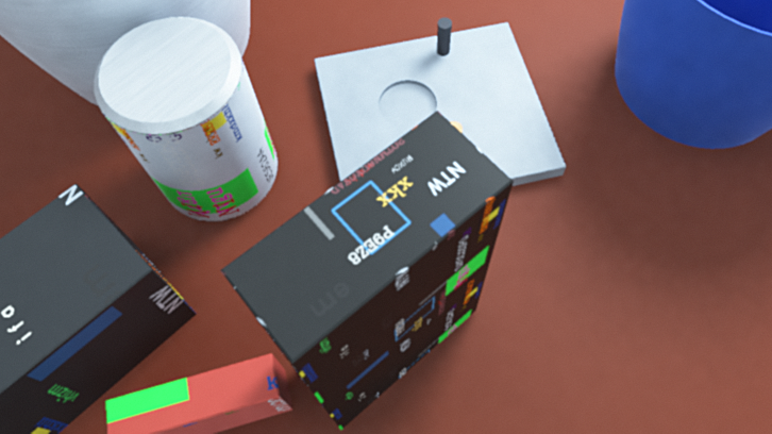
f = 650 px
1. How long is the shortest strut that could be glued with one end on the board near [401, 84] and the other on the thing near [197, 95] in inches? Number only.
1.5
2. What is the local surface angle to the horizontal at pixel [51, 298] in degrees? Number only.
0
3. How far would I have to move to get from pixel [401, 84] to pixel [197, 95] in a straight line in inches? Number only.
6.5
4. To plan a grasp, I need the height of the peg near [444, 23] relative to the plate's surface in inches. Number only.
1.1
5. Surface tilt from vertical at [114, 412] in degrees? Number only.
90
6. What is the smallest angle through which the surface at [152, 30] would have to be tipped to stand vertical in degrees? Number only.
90
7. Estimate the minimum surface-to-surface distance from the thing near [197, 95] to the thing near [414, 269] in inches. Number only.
3.8
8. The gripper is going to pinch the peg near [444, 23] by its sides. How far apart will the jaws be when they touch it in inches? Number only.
0.4
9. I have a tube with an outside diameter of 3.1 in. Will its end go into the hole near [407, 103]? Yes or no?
No.
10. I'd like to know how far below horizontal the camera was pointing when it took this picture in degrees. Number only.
65
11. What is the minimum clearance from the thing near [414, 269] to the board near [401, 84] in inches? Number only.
1.5
